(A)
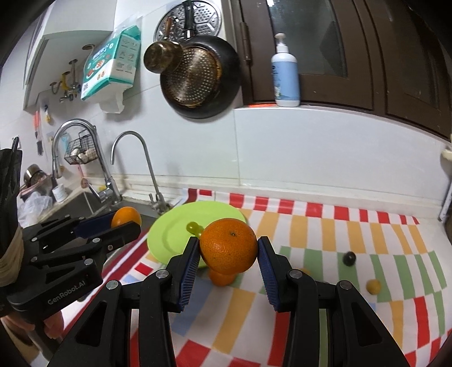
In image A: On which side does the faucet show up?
left
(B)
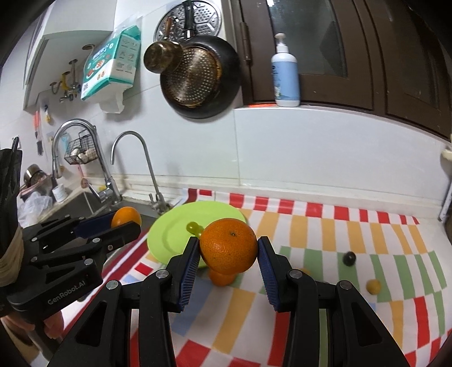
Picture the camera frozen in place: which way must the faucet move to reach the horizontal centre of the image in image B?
right
